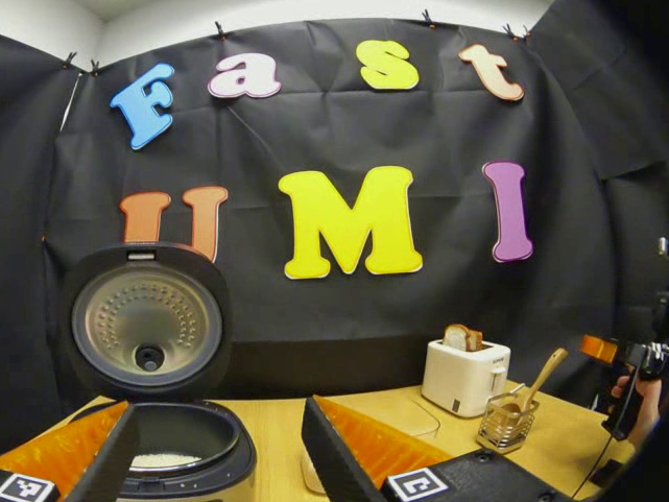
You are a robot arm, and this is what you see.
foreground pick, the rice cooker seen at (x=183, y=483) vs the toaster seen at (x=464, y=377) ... the rice cooker
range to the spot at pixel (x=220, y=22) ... 0.965 metres
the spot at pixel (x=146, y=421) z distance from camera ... 0.323 metres
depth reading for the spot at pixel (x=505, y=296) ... 0.764 metres
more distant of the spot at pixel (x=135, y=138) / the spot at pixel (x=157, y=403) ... the spot at pixel (x=135, y=138)
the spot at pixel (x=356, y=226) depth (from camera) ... 0.766 metres
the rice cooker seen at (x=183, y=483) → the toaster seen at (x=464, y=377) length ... 0.547 metres
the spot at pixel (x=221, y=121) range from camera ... 0.827 metres
